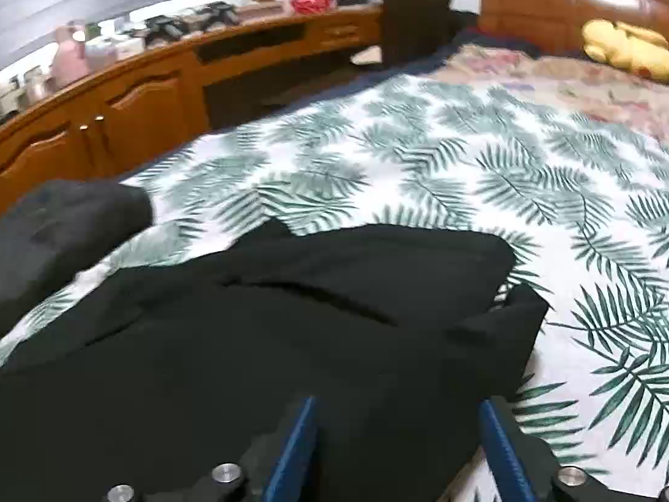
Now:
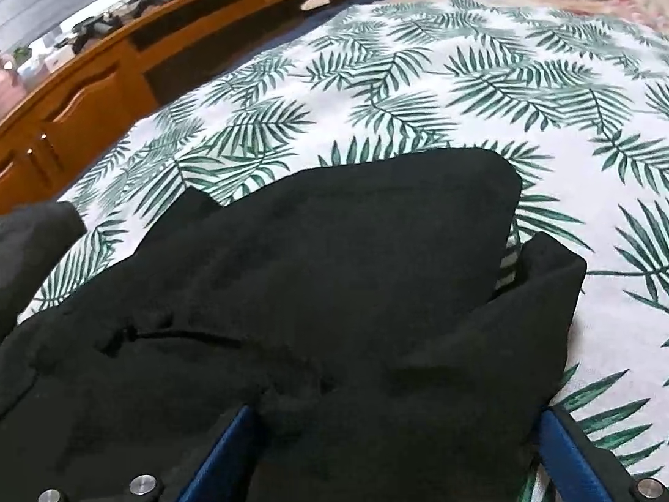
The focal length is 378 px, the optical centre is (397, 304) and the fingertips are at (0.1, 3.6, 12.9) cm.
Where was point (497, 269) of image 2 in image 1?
[490, 303]
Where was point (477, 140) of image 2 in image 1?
[490, 226]
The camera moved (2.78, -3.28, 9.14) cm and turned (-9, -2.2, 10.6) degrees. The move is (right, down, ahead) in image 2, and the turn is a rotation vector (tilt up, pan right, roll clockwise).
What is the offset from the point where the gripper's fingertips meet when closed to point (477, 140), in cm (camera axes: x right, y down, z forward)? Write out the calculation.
Match in image 1: (490, 226)
Lens distortion: too large to triangulate
Estimated depth ≈ 23.9 cm
Right of the camera ≈ 5.6 cm
Down from the camera ≈ -11.3 cm
From the fingertips = (right, down, depth) - fingertips = (5.6, -11.3, 23.9) - (0.1, 3.6, 12.9) = (5.5, -14.9, 11.0) cm
Between the fingers? no
